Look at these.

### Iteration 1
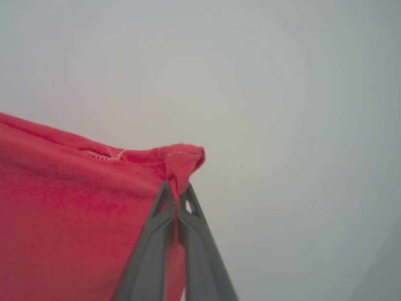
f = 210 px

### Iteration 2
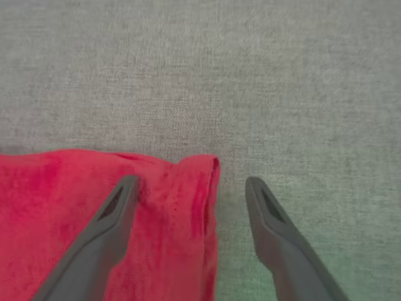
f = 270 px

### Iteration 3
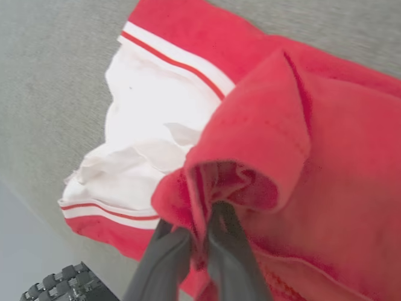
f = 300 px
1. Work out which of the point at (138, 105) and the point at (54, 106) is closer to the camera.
The point at (138, 105).
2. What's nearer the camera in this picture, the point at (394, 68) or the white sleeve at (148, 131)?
The point at (394, 68).
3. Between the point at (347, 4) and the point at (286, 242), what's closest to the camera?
The point at (286, 242).
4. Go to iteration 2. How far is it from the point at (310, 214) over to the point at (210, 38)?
99 mm.
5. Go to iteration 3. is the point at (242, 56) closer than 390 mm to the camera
Yes.
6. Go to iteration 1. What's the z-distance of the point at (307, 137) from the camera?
414 mm.
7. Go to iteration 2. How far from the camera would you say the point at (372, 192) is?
119 mm.
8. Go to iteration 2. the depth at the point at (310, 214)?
117 mm.
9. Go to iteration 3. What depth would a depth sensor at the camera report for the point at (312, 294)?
137 mm.
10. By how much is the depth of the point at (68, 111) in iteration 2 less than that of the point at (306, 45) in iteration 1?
261 mm.
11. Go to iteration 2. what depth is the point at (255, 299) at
110 mm.
